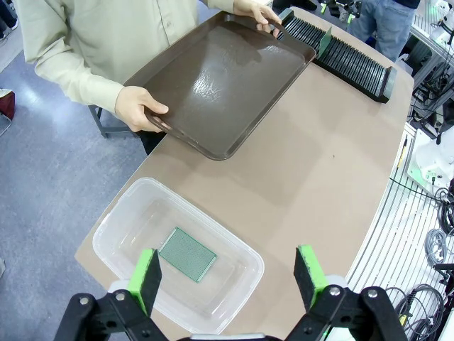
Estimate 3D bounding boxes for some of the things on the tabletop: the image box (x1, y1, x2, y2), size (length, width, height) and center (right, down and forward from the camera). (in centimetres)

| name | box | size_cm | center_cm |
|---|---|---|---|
| clear plastic container | [93, 178, 264, 334] | [33.1, 21.4, 9.8] | [-10.7, 18.6, 51.9] |

